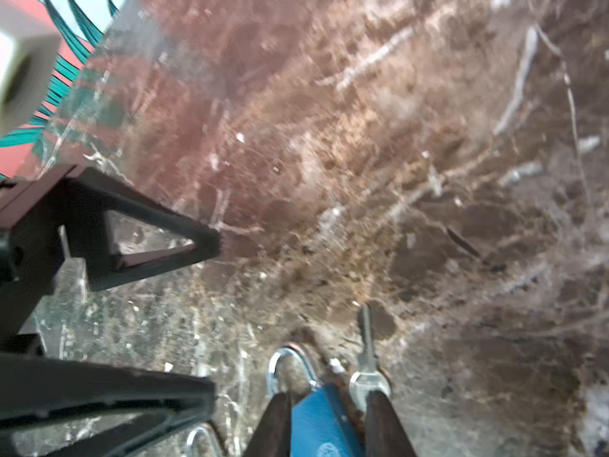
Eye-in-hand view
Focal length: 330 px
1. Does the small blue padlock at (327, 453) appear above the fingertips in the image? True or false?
false
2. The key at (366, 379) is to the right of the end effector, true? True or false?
true
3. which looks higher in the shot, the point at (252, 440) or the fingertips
the fingertips
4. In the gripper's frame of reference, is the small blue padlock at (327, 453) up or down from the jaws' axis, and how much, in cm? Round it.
down 6 cm
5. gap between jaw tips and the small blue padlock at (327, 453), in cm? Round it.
about 6 cm
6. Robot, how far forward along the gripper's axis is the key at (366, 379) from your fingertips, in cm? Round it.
about 4 cm
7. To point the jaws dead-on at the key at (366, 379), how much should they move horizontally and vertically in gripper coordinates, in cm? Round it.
right 2 cm, down 4 cm
